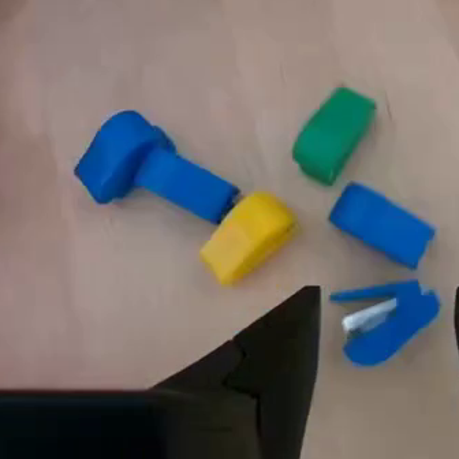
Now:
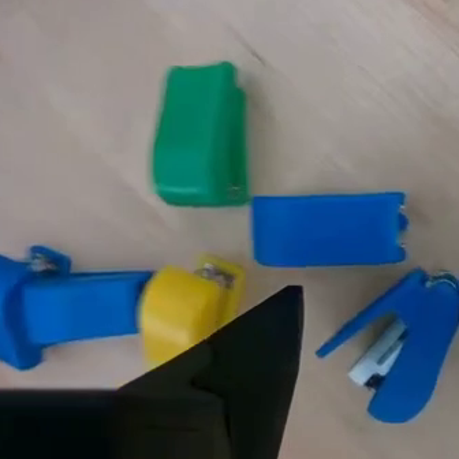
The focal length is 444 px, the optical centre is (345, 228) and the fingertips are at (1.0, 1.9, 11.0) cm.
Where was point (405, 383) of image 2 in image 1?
[380, 339]
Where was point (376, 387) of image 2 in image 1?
[355, 336]
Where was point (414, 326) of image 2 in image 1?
[401, 310]
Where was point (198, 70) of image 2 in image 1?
[355, 96]
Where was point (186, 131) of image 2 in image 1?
[331, 125]
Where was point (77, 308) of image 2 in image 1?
[183, 180]
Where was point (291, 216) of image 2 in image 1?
[367, 205]
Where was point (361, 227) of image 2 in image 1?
[404, 234]
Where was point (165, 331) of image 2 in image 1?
[242, 230]
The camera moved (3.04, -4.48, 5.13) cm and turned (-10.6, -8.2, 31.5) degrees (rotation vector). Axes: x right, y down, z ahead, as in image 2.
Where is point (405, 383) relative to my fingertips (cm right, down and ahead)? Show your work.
In image 1: (380, 339)
Lens distortion: small
With the camera's turn undone = (380, 339) rotated by (10.6, 8.2, -31.5) degrees = (472, 209)
Disparity in y = 209 - 383 = -174 px
Pixels from centre = 209 - 228 = -19 px
Depth = (focal length × move down - pixels from centre × move ahead) / disparity = (444 × (-4.48) - (-19) × 5.13) / (-174) = (-1989.12 - (-97.47)) / (-174) = -1891.65 / (-174) = 10.9 cm
Right of the camera = (x - centre x) × depth / focal length = (405 - 345) × 10.9 / 444 = 1.5 cm
Down from the camera = (y - centre y) × depth / focal length = (383 - 228) × 10.9 / 444 = 3.8 cm
From the fingertips = (right, down, depth) - fingertips = (1.5, 3.8, 10.9) - (1.0, 1.9, 11.0) = (0.5, 1.9, -0.1) cm
Between the fingers? maybe
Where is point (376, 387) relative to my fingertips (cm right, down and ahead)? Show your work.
In image 1: (355, 336)
Lens distortion: small
With the camera's turn undone = (355, 336) rotated by (10.6, 8.2, -31.5) degrees = (448, 219)
Disparity in y = 219 - 387 = -168 px
Pixels from centre = 219 - 228 = -9 px
Depth = (focal length × move down - pixels from centre × move ahead) / disparity = (444 × (-4.48) - (-9) × 5.13) / (-168) = (-1989.12 - (-46.17)) / (-168) = -1942.95 / (-168) = 11.6 cm
Right of the camera = (x - centre x) × depth / focal length = (376 - 345) × 11.6 / 444 = 0.8 cm
Down from the camera = (y - centre y) × depth / focal length = (387 - 228) × 11.6 / 444 = 4.2 cm
From the fingertips = (right, down, depth) - fingertips = (0.8, 4.2, 11.6) - (1.0, 1.9, 11.0) = (-0.2, 2.3, 0.6) cm
Between the fingers? no
